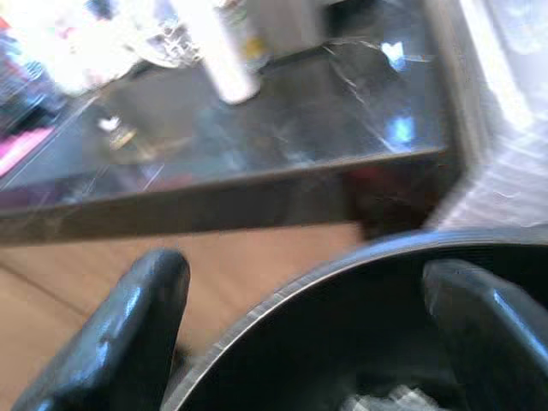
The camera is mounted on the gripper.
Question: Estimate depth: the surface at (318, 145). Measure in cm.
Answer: 36.4

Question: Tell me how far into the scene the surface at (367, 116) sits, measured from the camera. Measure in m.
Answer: 0.358

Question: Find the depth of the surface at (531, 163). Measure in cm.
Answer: 14.6

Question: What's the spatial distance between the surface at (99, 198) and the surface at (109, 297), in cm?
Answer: 50.4

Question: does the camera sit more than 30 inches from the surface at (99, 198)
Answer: no

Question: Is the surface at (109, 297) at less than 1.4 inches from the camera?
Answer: no

